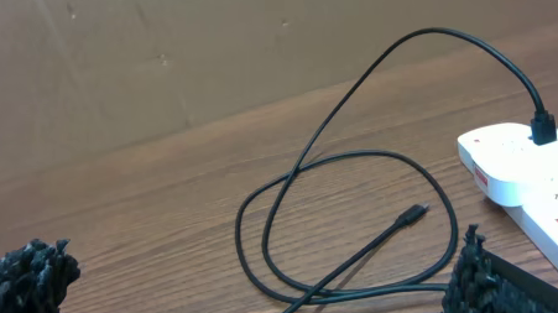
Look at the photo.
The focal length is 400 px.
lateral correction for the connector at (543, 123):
Right
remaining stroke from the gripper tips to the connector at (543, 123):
17.9 cm
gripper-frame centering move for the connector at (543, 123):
Right 19.5 cm, then down 4.7 cm
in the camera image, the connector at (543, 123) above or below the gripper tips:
Above
